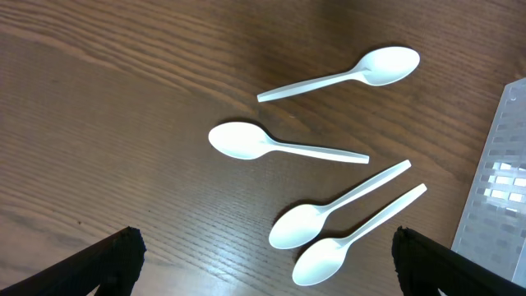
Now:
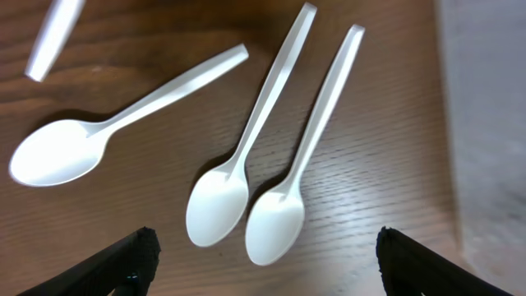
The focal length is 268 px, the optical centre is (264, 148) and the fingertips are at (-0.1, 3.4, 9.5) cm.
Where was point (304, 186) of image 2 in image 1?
[351, 249]
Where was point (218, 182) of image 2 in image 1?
[309, 214]
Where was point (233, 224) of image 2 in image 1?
[298, 245]
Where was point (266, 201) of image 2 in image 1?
[326, 243]
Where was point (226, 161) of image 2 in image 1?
[321, 205]
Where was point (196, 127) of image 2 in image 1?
[317, 178]
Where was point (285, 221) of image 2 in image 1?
[328, 263]
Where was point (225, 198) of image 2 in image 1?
[306, 226]
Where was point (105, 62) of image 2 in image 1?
[298, 117]
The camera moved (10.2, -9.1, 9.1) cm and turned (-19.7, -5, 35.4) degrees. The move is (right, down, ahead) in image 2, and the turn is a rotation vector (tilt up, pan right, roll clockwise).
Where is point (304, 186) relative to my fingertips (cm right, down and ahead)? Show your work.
In image 1: (351, 249)
Lens distortion: small
With the camera's turn undone = (351, 249) rotated by (19.7, 5, -35.4) degrees = (389, 85)
Disparity in y = 85 - 186 = -101 px
Pixels from centre = 85 - 148 = -63 px
Depth = (focal length * move down - pixels from centre * move ahead) / disparity = (268 * (-9.1) - (-63) * 9.1) / (-101) = (-2438.8 - (-573.3)) / (-101) = -1865.5 / (-101) = 18.5 cm
Right of the camera = (x - centre x) * depth / focal length = (304 - 264) * 18.5 / 268 = 2.8 cm
Down from the camera = (y - centre y) * depth / focal length = (186 - 148) * 18.5 / 268 = 2.6 cm
From the fingertips = (right, down, depth) - fingertips = (2.8, 2.6, 18.5) - (-0.1, 3.4, 9.5) = (2.9, -0.8, 9.0) cm
Between the fingers? no
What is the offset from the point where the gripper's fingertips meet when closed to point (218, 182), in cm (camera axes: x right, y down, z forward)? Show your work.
In image 1: (309, 214)
Lens distortion: small
With the camera's turn undone = (309, 214) rotated by (19.7, 5, -35.4) degrees = (335, 81)
Disparity in x = 335 - 218 = 117 px
Pixels from centre = 335 - 264 = 71 px
Depth = (focal length * move right - pixels from centre * move ahead) / disparity = (268 * 10.2 - 71 * 9.1) / 117 = (2733.6 - 646.1) / 117 = 2087.5 / 117 = 17.8 cm
Right of the camera = (x - centre x) * depth / focal length = (218 - 264) * 17.8 / 268 = -3.1 cm
Down from the camera = (y - centre y) * depth / focal length = (182 - 148) * 17.8 / 268 = 2.3 cm
From the fingertips = (right, down, depth) - fingertips = (-3.1, 2.3, 17.8) - (-0.1, 3.4, 9.5) = (-3.0, -1.1, 8.3) cm
Between the fingers? no
